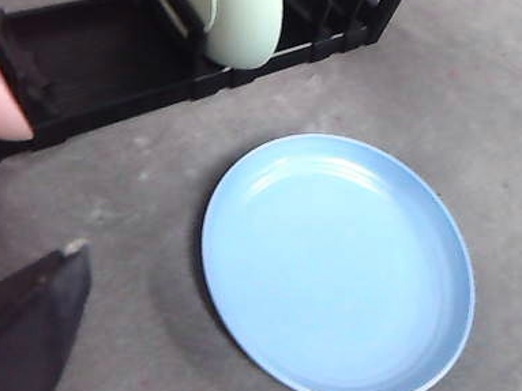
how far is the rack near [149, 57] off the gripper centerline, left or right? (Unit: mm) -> 144mm to the left
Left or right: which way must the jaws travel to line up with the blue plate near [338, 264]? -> right
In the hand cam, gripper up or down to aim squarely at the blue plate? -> down
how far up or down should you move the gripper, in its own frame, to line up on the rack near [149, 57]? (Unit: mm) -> 69mm down
